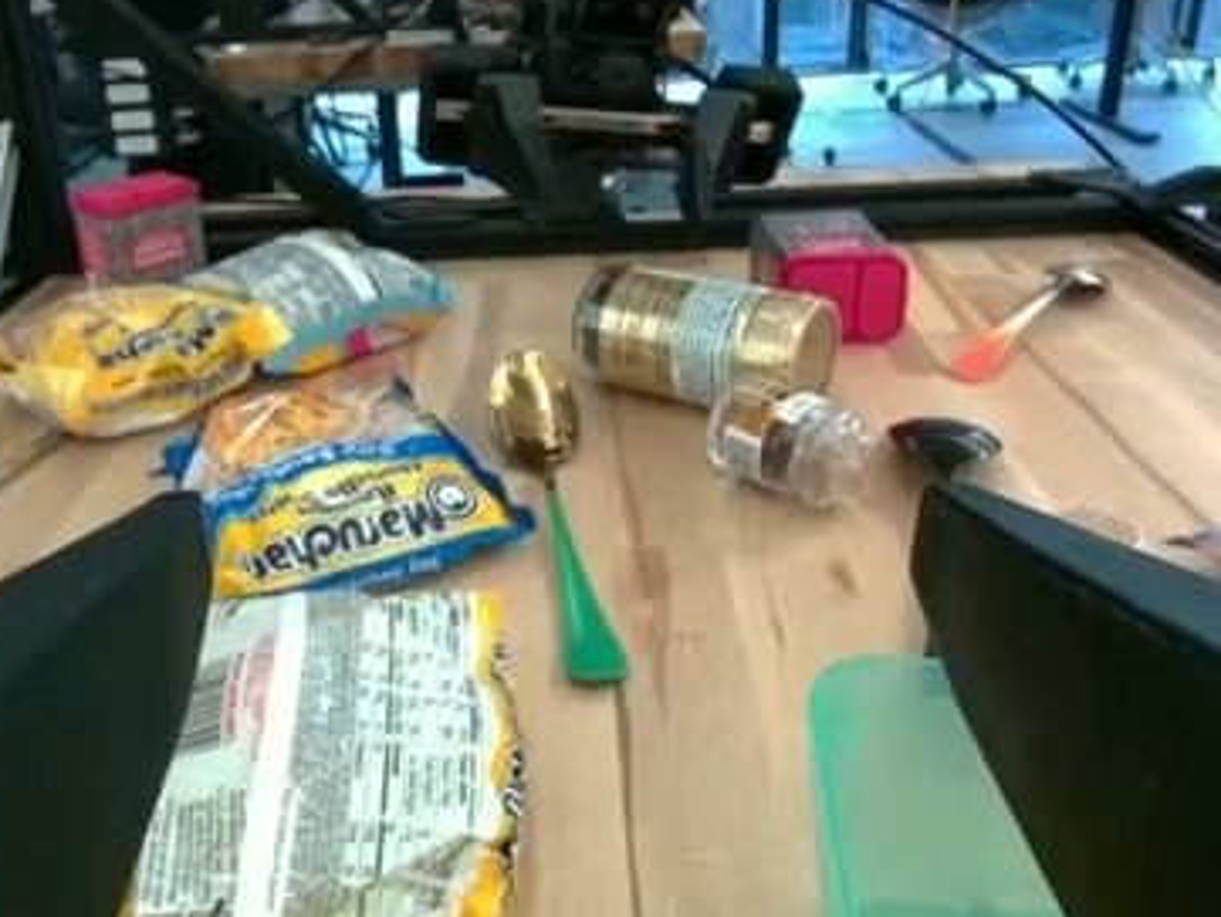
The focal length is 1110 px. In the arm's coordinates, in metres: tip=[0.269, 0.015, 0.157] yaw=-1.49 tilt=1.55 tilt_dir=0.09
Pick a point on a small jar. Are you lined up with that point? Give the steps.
Small jar: at (786, 438)
Where the gripper would land if it went straight down: below the picture
Offset right in the picture ≈ 0.091 m
Offset up in the picture ≈ 0.288 m
Picture right, in the arm's axes = (cos(yaw), sin(yaw)) = (cos(-1.49), sin(-1.49)) = (0.081, -0.997)
Picture up, in the arm's axes = (-sin(yaw), cos(yaw)) = (0.997, 0.081)
Move = offset right × picture right + offset up × picture up = 0.091 × (0.081, -0.997) + 0.288 × (0.997, 0.081) = (0.295, -0.067) m
New position = tip + move = (0.269, 0.015) + (0.295, -0.067) = (0.564, -0.052) m
Length of the move = √(0.295² + (-0.067)²) = 0.303 m
Lined up (within 0.02 m)? 0.303 ≥ 0.02, so no
